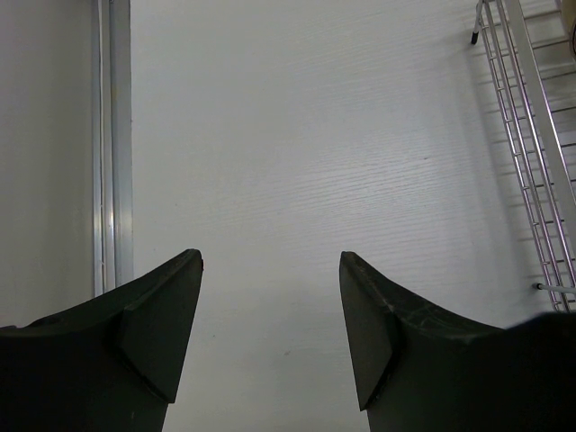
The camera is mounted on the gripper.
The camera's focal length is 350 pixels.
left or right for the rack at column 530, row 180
Right, as far as I can tell.
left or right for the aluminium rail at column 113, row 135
Left, as far as I can tell.
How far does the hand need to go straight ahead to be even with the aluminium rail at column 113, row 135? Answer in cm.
It's 27.2 centimetres.
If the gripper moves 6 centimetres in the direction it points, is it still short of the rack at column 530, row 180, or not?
Yes
